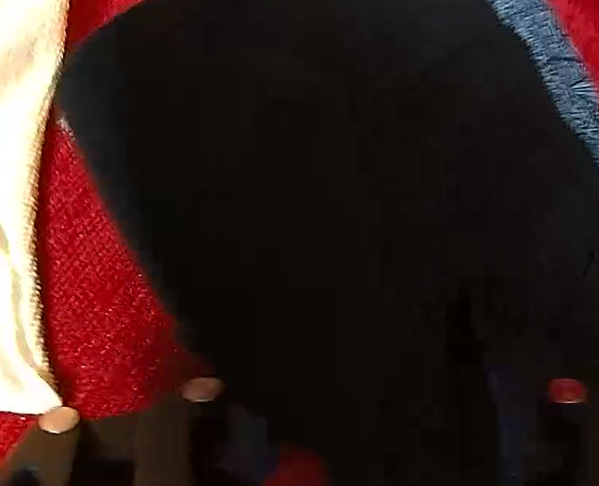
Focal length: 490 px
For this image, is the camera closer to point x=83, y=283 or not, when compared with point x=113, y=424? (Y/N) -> N
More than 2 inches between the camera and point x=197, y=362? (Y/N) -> Y
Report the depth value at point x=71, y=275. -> About 4.7 inches
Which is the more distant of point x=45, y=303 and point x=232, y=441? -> Point x=45, y=303
